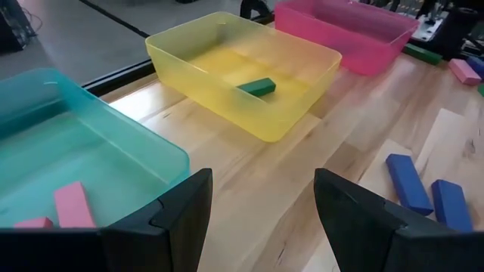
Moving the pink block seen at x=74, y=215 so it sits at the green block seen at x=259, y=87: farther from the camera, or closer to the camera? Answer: farther
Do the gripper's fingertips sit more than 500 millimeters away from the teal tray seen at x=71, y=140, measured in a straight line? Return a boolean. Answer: false
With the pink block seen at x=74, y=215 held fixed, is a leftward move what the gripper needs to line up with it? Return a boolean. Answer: true
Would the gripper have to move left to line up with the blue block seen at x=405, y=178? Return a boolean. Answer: false
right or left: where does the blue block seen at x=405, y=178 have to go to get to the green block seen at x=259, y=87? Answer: left
